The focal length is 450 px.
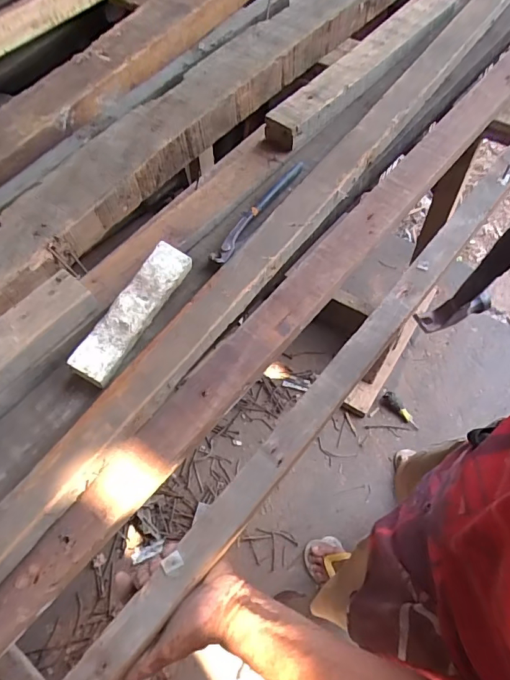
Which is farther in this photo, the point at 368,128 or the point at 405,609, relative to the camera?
the point at 368,128

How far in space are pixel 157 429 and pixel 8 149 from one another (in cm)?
52.7

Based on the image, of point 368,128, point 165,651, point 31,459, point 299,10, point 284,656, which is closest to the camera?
point 284,656

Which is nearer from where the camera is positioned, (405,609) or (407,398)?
(405,609)

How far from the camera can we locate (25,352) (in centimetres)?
51.6

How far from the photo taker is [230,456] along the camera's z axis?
4.281 ft

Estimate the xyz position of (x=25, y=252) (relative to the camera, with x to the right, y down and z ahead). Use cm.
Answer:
(-31.3, -11.9, 60.8)

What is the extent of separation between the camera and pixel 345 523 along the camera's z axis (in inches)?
48.67

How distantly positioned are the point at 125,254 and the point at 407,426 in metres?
1.039

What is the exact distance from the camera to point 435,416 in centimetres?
133.9

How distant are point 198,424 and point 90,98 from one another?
1.937 feet

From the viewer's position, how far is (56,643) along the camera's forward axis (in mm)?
1107

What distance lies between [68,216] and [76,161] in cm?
9.8

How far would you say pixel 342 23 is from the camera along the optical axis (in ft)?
2.861

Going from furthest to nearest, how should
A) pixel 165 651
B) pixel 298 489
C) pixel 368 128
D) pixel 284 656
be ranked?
1. pixel 298 489
2. pixel 368 128
3. pixel 165 651
4. pixel 284 656

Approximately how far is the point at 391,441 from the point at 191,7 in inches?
45.82

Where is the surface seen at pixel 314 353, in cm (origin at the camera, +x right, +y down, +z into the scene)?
(19.2, 4.3, 144.4)

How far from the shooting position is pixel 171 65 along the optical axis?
0.770 m

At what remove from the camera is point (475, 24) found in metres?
0.770

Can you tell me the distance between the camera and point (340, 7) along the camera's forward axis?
0.850m

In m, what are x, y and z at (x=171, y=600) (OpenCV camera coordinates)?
(-0.080, 0.249, 0.427)

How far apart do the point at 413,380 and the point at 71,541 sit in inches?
45.21

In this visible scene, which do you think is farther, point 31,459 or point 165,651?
point 31,459
